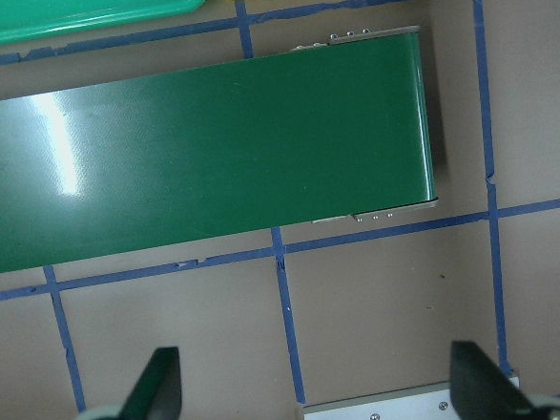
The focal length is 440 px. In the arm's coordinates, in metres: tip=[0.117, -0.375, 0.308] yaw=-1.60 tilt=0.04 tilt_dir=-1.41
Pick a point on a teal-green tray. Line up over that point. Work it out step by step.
Teal-green tray: pixel (22, 2)
Where the gripper would land: (279, 217)
Offset right in the image ≈ -0.243 m
Offset up in the image ≈ 0.219 m
Image right, in the arm's axes = (cos(yaw), sin(yaw)) = (cos(-1.60), sin(-1.60)) = (-0.029, -1.000)
Image up, in the arm's axes = (-sin(yaw), cos(yaw)) = (1.000, -0.029)
Move = offset right · image right + offset up · image up = -0.243 · (-0.029, -1.000) + 0.219 · (1.000, -0.029) = (0.226, 0.237) m
Goal = tip + move = (0.117, -0.375) + (0.226, 0.237) = (0.343, -0.138) m
Distance to move = √(0.226² + 0.237²) = 0.327 m
Lined up before the move (within 0.02 m)? 0.327 ≥ 0.02, so no
